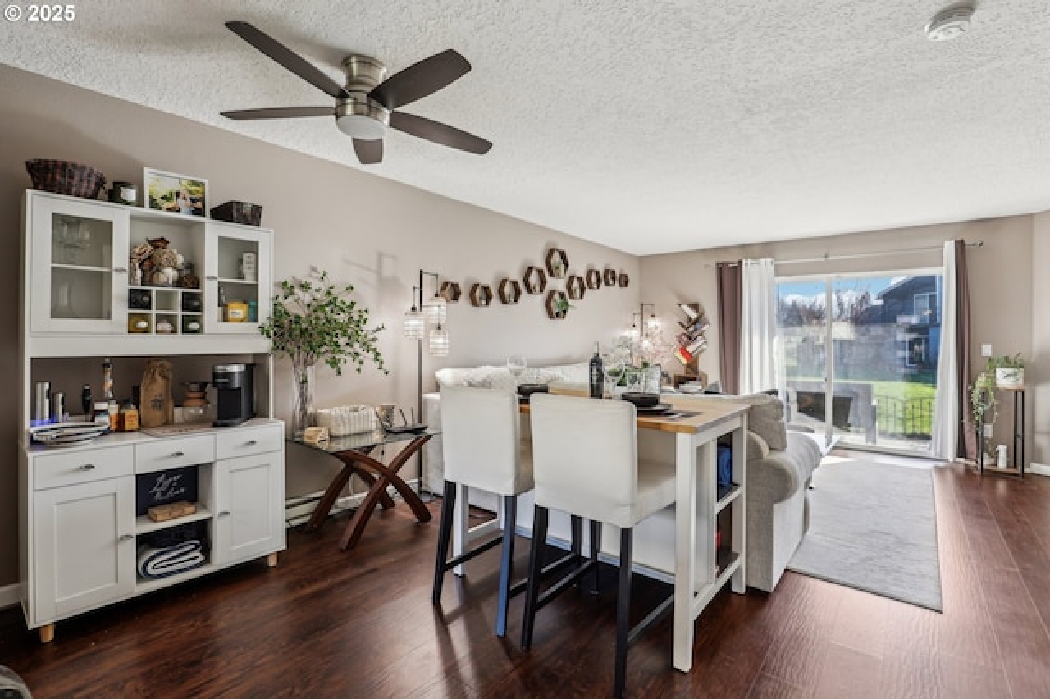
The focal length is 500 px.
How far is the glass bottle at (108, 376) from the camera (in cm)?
252.6
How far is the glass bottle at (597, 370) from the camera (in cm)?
236.3
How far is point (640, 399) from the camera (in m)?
2.24
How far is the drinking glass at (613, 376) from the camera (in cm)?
252.3
